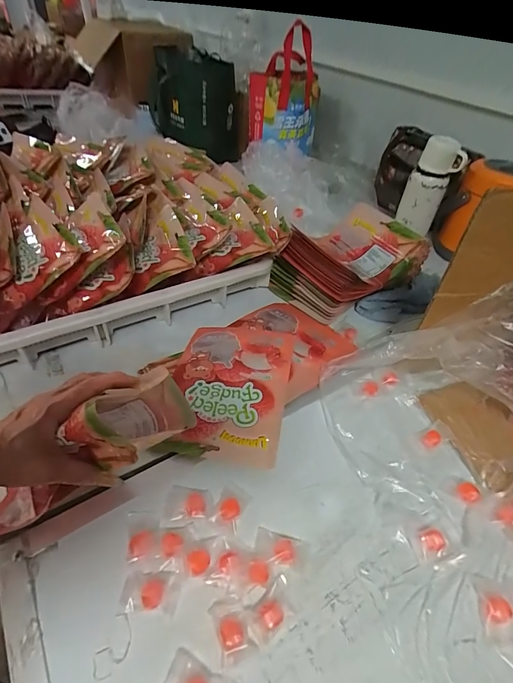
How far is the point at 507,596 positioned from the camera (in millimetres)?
348

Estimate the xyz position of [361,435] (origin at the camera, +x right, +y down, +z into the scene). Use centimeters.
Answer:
(13.5, 12.1, 47.0)

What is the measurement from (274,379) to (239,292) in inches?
9.41

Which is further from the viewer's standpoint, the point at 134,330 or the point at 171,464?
the point at 134,330

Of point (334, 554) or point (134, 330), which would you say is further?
point (134, 330)

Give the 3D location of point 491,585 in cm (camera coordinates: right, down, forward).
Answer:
(23.0, 23.9, 35.7)

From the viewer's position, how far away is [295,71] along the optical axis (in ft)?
3.030

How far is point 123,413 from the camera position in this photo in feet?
1.252

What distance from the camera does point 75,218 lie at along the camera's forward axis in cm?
57.4

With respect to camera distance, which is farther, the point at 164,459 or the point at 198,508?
the point at 164,459

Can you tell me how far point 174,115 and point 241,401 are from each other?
0.963 metres

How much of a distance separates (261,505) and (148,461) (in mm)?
142

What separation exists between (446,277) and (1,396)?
1.945 ft

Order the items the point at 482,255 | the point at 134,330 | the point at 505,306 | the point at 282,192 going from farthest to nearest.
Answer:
the point at 282,192 > the point at 134,330 > the point at 505,306 > the point at 482,255

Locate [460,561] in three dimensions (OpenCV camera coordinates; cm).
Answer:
(20.6, 22.2, 36.8)

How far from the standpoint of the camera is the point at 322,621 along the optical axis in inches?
13.01

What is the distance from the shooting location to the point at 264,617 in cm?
31.5

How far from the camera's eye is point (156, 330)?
1.983 feet

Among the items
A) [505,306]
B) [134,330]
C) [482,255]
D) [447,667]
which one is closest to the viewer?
[447,667]

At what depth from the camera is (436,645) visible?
12.74 inches

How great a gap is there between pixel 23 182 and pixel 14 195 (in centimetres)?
5.7

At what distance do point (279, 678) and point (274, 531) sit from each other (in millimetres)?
113

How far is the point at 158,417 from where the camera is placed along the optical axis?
37.5 centimetres
